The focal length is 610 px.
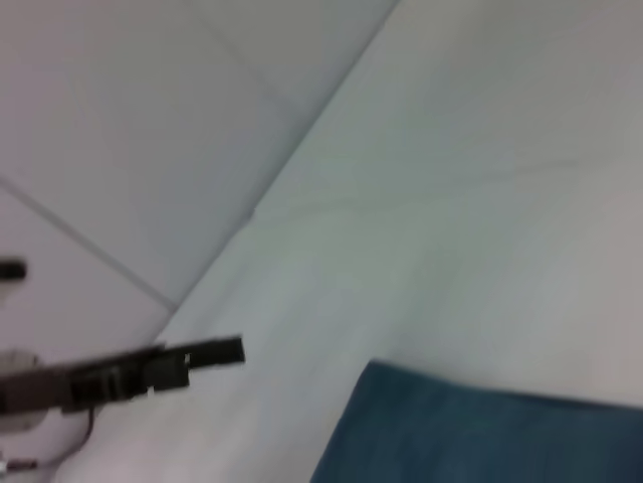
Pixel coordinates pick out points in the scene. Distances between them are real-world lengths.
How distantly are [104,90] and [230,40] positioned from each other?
226 mm

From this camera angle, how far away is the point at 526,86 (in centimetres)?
61.3

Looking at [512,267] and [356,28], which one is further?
[356,28]

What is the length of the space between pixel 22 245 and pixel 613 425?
743mm

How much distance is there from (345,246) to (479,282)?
0.223 metres

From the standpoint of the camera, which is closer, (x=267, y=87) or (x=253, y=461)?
(x=253, y=461)

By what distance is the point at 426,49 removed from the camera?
890mm

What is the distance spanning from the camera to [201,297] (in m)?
0.872

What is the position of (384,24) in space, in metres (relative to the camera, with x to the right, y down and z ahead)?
(0.107, -0.413, 1.152)

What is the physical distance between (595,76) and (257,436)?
0.428 meters

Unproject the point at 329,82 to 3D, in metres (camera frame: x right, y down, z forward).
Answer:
(0.003, -0.292, 1.096)

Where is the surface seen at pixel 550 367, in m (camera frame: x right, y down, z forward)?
(0.130, 0.072, 0.359)

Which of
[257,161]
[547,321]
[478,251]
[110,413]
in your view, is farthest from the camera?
[257,161]

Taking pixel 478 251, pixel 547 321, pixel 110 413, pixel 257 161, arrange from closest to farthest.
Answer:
pixel 547 321
pixel 478 251
pixel 110 413
pixel 257 161

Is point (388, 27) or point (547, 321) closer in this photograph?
point (547, 321)

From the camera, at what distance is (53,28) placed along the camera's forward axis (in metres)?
0.836

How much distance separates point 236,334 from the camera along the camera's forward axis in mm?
702

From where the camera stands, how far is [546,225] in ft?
1.470

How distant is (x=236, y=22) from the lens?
39.17 inches

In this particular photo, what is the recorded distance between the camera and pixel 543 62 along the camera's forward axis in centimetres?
62.2

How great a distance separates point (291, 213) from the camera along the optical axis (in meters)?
0.838

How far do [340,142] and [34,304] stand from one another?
18.58 inches

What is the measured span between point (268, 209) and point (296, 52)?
31.5cm
